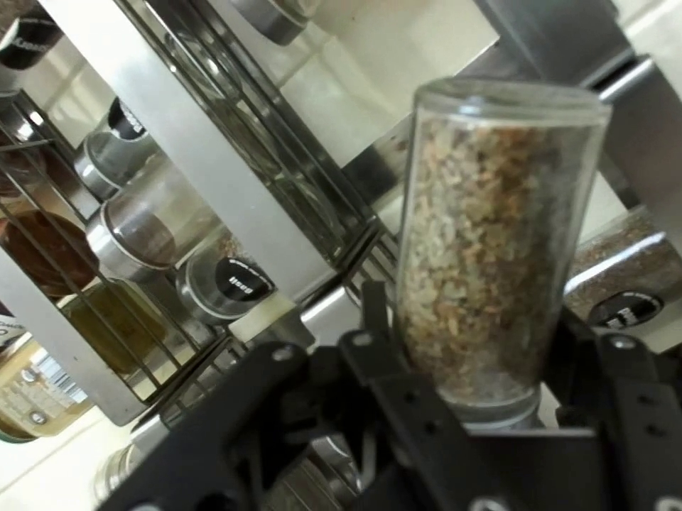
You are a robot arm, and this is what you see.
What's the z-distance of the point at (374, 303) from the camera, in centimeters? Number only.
14.6
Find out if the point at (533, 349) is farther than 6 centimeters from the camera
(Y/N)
Y
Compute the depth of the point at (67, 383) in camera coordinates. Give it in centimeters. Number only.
27.7
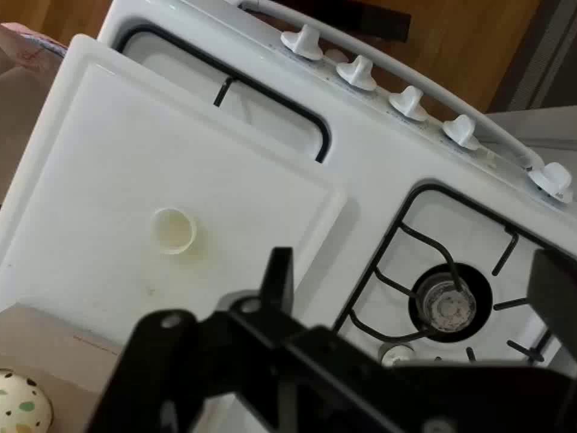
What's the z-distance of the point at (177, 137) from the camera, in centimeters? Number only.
42.3
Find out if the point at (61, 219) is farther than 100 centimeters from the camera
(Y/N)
N
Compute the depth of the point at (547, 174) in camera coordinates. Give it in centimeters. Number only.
51.4
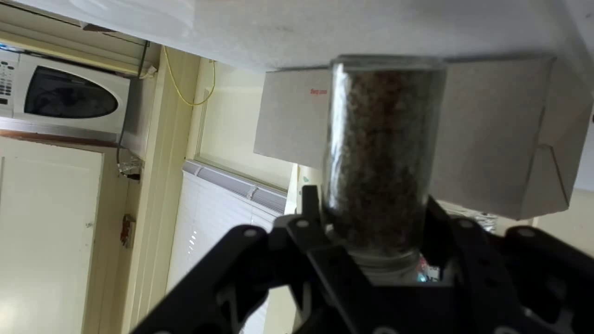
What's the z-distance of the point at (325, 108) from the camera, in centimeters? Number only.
24.4
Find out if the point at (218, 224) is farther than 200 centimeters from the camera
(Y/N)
N
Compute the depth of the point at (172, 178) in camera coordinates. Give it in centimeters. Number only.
138.3
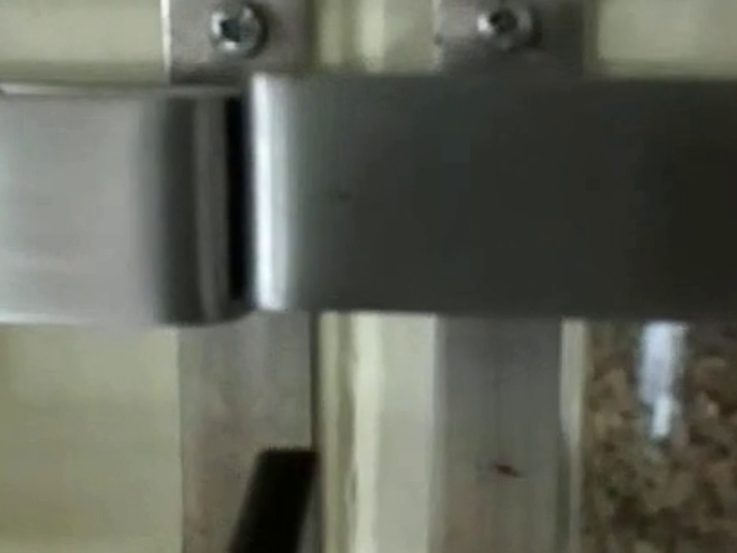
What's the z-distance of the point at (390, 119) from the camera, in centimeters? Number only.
13.6
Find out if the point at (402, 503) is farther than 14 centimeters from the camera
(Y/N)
Y
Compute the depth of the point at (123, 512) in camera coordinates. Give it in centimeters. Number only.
24.1
